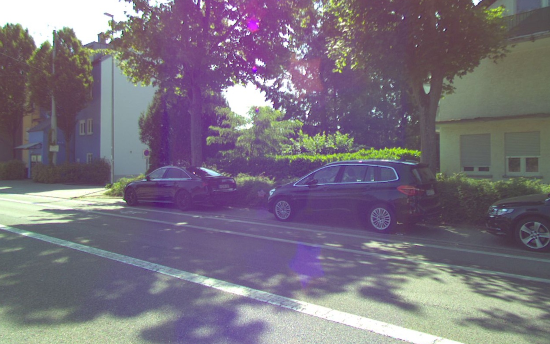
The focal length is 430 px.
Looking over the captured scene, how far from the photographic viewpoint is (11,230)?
9.11 meters

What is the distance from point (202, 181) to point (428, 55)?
7383 millimetres

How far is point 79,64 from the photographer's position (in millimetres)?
30585

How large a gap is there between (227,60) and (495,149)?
11764 mm

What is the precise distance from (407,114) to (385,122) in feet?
32.6

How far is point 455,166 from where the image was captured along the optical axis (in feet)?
63.8

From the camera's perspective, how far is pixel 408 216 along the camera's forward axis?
9621 mm

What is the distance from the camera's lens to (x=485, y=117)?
18.5 m

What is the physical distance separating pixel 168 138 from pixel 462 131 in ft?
48.7

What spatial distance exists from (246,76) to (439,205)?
11842 millimetres

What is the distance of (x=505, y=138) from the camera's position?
18.0m

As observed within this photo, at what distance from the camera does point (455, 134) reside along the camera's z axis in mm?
19433

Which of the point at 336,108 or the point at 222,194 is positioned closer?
the point at 222,194

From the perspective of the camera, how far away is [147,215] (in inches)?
513

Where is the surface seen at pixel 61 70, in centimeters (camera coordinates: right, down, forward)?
(-1488, -684, 2924)

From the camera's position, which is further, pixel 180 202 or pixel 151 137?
pixel 151 137

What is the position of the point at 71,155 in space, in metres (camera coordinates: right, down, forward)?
(-16.88, -1.36, 35.15)

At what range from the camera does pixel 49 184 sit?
2981 centimetres

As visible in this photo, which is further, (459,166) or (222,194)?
(459,166)

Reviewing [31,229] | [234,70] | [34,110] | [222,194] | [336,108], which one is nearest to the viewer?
[31,229]

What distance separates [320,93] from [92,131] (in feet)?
60.0

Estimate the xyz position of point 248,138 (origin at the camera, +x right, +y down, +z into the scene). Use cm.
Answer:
(-132, -154, 2073)

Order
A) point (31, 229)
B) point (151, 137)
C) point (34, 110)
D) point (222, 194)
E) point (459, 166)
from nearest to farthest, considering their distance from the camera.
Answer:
point (31, 229)
point (222, 194)
point (459, 166)
point (151, 137)
point (34, 110)
